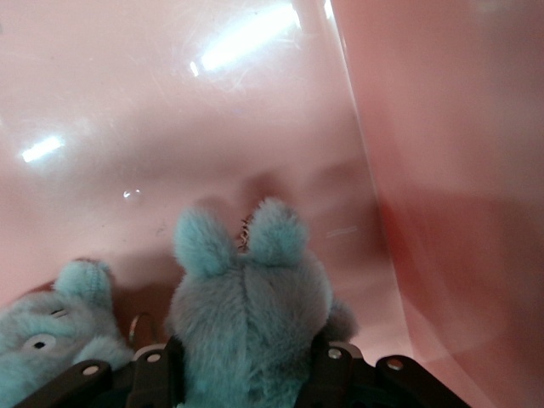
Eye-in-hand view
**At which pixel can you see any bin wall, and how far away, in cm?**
<442, 213>, 11 cm

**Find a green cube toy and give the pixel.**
This photo doesn't show any green cube toy.

